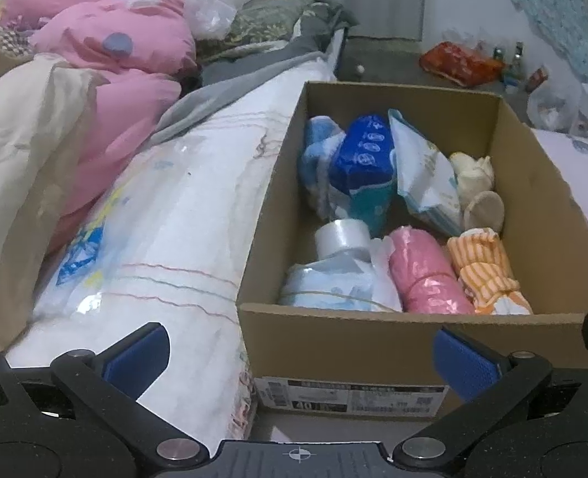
the cardboard box at <572, 222> distance from viewpoint: 24.2 centimetres
range delta the spot at pixel <177, 39> minus the cream plush at <472, 177>: 22.9 centimetres
3D distance between the pink roll at <428, 277> and the spot at pixel <150, 209>: 22.1 centimetres
farthest of the orange striped cloth roll at <489, 274> and the spot at pixel <544, 17>: the spot at pixel <544, 17>
the tape roll at <345, 241> observed depth: 32.0 centimetres
